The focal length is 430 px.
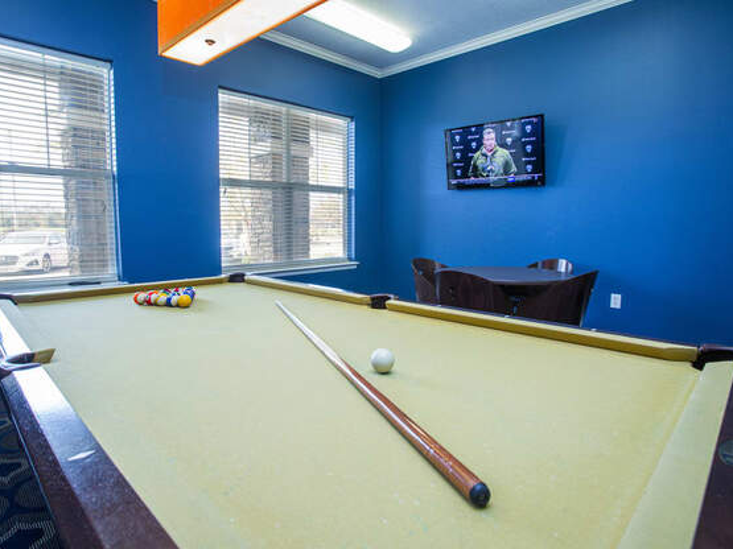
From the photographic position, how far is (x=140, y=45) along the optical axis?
9.72 feet

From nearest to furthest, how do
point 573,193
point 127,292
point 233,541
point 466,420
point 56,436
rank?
point 233,541 → point 56,436 → point 466,420 → point 127,292 → point 573,193

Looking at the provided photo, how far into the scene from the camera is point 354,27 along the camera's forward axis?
343 centimetres

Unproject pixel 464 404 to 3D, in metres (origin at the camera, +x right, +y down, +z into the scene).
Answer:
(0.20, 0.26, 0.86)

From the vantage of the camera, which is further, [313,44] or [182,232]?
[313,44]

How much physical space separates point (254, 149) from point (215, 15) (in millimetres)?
2336

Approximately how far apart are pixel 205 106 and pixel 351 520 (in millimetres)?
3529

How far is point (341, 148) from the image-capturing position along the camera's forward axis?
15.0 ft

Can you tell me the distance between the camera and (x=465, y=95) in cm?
410

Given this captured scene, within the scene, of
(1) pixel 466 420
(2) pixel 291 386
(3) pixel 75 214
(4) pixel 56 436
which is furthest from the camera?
(3) pixel 75 214

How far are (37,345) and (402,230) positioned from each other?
3867 millimetres

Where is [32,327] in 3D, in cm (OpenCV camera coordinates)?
(-115, 18, 143)

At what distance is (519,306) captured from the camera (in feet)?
8.42

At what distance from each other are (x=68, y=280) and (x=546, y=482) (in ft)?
10.4

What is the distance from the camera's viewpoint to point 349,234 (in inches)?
186

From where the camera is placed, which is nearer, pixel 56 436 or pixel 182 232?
pixel 56 436

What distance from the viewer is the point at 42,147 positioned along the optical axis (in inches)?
106

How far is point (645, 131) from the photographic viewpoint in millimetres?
3214

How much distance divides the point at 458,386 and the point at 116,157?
116 inches

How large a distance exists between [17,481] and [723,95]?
445 cm

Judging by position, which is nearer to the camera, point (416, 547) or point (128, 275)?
point (416, 547)

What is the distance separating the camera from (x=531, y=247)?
12.5 ft

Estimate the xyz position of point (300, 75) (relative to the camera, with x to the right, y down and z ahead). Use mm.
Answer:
(-629, -1885, 4026)
